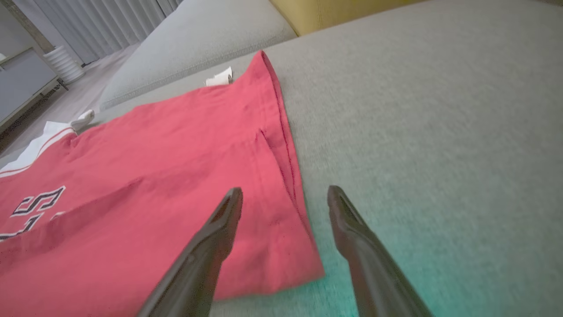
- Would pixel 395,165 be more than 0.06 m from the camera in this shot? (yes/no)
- Yes.
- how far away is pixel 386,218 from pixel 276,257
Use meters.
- Close to 0.062 m.
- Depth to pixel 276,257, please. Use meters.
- Somewhere near 0.113 m.
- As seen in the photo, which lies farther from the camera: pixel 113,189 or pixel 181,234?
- My answer is pixel 113,189.
